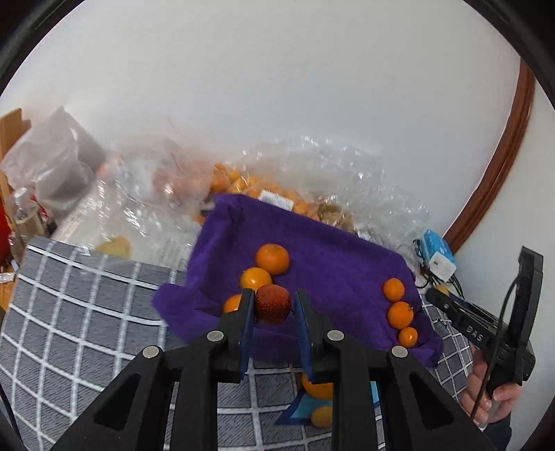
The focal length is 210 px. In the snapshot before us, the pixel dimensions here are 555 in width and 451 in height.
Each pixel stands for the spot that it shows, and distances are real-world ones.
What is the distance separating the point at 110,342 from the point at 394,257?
0.438 meters

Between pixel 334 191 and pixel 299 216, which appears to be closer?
pixel 299 216

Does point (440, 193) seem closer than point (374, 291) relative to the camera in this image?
No

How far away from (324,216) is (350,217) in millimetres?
49

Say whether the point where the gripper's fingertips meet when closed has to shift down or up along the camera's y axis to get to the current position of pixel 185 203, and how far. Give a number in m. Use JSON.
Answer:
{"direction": "up", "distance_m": 0.083}

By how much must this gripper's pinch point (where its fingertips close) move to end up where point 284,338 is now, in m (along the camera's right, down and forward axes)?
(0.010, 0.051, 0.043)

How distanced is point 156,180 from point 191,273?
5.65 inches

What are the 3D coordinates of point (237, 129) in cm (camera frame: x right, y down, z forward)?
(-7.1, -21.3, 36.4)

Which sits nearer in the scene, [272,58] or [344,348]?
[344,348]

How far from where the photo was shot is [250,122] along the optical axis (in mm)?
357

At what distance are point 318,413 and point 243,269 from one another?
0.181 meters

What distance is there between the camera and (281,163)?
1.176 ft

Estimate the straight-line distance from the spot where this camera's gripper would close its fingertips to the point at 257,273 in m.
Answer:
0.093

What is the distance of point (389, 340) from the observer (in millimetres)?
242

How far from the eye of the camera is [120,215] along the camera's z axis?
0.699ft

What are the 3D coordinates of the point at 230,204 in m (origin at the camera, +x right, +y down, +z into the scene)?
(-0.057, -0.048, 0.269)

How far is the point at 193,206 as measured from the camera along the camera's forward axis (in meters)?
0.258

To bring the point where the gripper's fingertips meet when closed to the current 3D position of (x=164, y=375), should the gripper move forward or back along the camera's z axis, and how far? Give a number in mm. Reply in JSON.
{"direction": "back", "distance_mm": 72}

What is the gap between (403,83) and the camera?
28.9cm

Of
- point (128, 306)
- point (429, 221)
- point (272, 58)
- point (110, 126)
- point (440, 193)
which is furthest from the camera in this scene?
point (429, 221)

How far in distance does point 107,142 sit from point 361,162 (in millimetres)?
539

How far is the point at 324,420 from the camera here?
0.454ft

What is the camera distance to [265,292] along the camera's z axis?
0.373 feet

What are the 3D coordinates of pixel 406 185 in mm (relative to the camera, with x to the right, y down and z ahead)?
(335, -140, 454)

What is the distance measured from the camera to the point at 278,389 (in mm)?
166

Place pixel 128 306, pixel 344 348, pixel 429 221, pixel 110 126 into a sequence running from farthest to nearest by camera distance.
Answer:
1. pixel 429 221
2. pixel 110 126
3. pixel 128 306
4. pixel 344 348
